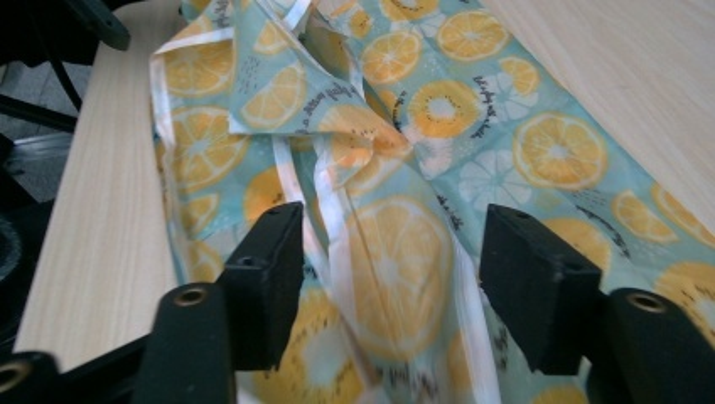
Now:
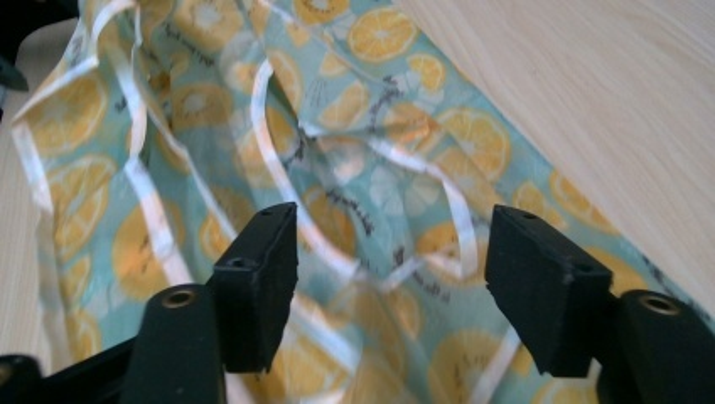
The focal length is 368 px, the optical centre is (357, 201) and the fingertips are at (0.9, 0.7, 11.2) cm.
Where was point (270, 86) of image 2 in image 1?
[365, 77]
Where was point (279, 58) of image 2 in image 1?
[370, 50]
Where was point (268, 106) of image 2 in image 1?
[364, 96]
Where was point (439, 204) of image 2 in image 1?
[531, 203]
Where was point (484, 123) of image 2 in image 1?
[579, 130]
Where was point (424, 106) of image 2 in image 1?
[516, 108]
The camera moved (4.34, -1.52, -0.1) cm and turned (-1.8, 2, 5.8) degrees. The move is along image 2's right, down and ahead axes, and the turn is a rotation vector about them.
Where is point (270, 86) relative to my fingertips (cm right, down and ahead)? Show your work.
Match in image 1: (365, 77)
Lens distortion: small
Corrected for the turn = (365, 77) rotated by (1.8, -2, -5.8) degrees = (339, 64)
Parallax in x = 339 - 270 = 69 px
Pixels from centre = 339 - 357 = -18 px
Depth = (focal length * move right - pixels from centre * move ahead) / parallax = (368 * 4.34 - (-18) * (-0.1)) / 69 = (1597.12 - 1.8) / 69 = 1595.32 / 69 = 23.1 cm
Right of the camera = (x - centre x) * depth / focal length = (270 - 357) * 23.1 / 368 = -5.5 cm
Down from the camera = (y - centre y) * depth / focal length = (86 - 201) * 23.1 / 368 = -7.2 cm
Offset = (right, down, depth) - fingertips = (-5.5, -7.2, 23.1) - (0.9, 0.7, 11.2) = (-6.4, -7.9, 11.9) cm
Would the fingertips close on that exact spot? no
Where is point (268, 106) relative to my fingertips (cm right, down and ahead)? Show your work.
Match in image 1: (364, 96)
Lens distortion: small
Corrected for the turn = (364, 96) rotated by (1.8, -2, -5.8) degrees = (340, 84)
Parallax in x = 340 - 268 = 72 px
Pixels from centre = 340 - 357 = -17 px
Depth = (focal length * move right - pixels from centre * move ahead) / parallax = (368 * 4.34 - (-17) * (-0.1)) / 72 = (1597.12 - 1.7) / 72 = 1595.42 / 72 = 22.2 cm
Right of the camera = (x - centre x) * depth / focal length = (268 - 357) * 22.2 / 368 = -5.4 cm
Down from the camera = (y - centre y) * depth / focal length = (106 - 201) * 22.2 / 368 = -5.7 cm
Offset = (right, down, depth) - fingertips = (-5.4, -5.7, 22.2) - (0.9, 0.7, 11.2) = (-6.3, -6.4, 11.0) cm
Would the fingertips close on that exact spot? no
